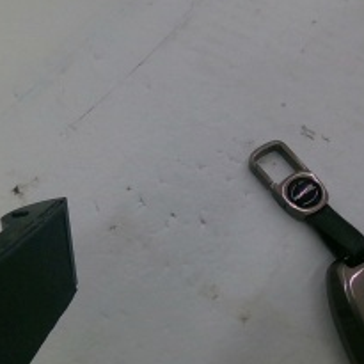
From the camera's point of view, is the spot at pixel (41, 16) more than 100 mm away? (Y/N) Y
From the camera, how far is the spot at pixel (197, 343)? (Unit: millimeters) ~152 mm
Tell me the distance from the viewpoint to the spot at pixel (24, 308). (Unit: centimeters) ~7.1 cm
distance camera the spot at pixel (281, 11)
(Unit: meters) ~0.239 m
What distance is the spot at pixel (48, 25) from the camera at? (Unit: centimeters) ~23.8 cm
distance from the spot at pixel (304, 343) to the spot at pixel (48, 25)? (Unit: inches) ~8.7 in
